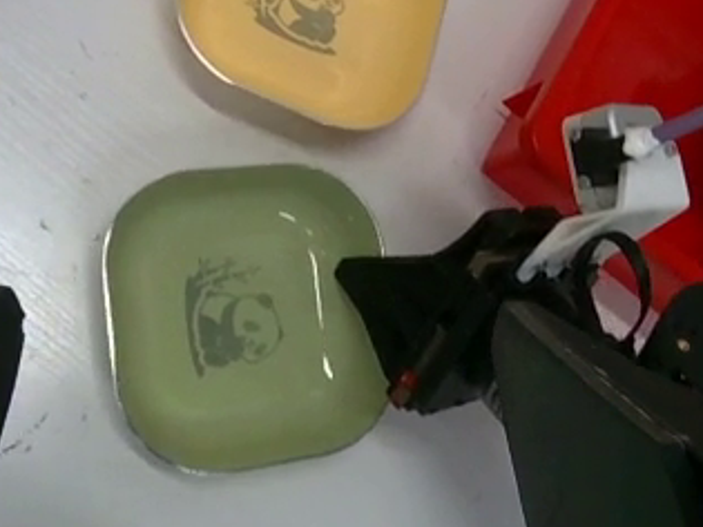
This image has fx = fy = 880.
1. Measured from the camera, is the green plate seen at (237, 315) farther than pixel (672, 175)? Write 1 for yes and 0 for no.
1
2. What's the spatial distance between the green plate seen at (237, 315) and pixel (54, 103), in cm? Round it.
It's about 14 centimeters.
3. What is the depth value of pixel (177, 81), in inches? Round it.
Approximately 18 inches.
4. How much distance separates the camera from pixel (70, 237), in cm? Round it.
It's about 42 centimeters away.
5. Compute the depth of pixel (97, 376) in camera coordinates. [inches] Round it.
Its depth is about 16 inches.
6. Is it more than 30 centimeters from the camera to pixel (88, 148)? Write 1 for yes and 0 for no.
1
